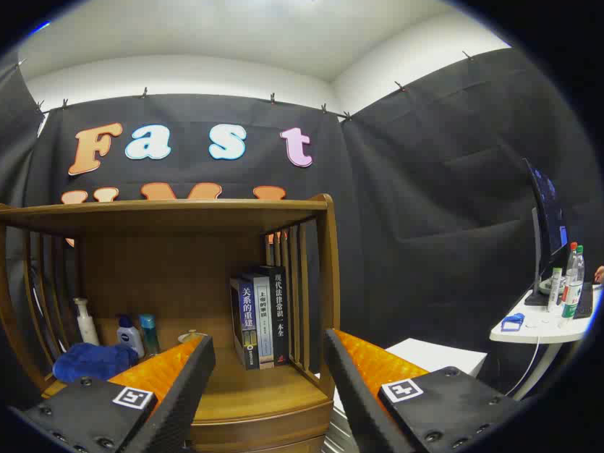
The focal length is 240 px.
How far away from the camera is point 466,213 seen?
2.871 feet

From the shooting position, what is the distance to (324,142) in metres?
1.404

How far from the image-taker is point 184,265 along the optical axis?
53.9 cm

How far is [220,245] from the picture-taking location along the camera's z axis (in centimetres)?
58.9

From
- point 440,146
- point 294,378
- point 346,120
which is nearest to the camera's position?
point 294,378

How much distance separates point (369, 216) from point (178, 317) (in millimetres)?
1114

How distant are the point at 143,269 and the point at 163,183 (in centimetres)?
56.5

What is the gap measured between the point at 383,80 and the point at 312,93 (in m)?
0.650

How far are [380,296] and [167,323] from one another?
1040mm

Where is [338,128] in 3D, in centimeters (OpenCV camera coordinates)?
(27.1, -77.8, 150.7)

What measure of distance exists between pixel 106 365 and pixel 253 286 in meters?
0.362

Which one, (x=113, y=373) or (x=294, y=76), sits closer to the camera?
(x=113, y=373)

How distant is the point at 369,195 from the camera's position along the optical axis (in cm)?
133.2

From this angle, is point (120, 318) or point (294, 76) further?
point (294, 76)

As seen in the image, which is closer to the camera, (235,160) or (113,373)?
(113,373)

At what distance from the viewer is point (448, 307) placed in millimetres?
865

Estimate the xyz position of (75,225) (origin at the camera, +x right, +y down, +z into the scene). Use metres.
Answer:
(-0.382, -0.011, 0.266)

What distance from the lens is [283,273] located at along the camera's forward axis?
1.554ft

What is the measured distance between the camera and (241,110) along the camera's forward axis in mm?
1174

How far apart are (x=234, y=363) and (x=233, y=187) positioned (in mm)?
851

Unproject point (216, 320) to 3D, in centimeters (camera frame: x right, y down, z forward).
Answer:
(-22.0, 28.4, 55.0)

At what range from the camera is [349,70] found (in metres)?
1.881

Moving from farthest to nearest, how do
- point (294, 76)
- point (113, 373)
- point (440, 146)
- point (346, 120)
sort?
1. point (294, 76)
2. point (346, 120)
3. point (440, 146)
4. point (113, 373)
